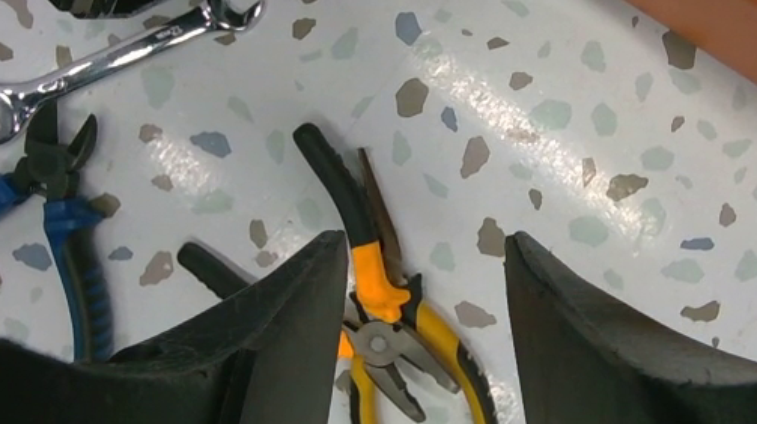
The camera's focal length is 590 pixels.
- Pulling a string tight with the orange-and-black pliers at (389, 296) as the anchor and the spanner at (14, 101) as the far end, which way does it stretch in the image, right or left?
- Left
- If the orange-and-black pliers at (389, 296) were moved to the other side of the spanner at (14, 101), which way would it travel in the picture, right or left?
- Left
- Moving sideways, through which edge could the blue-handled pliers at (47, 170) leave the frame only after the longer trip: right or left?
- Right
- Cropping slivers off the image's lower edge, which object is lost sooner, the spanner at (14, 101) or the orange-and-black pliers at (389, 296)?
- The orange-and-black pliers
